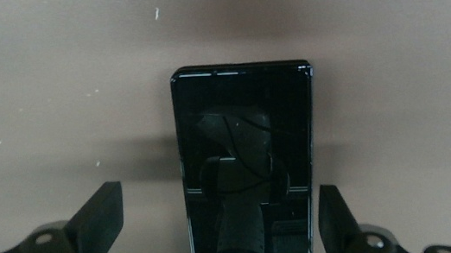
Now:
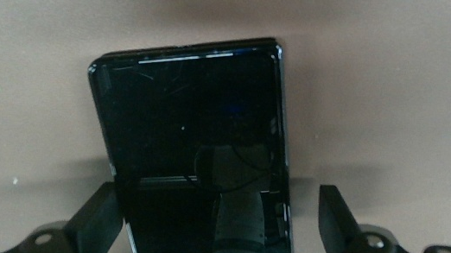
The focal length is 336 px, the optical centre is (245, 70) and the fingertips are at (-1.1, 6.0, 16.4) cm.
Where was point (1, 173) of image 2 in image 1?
[87, 156]
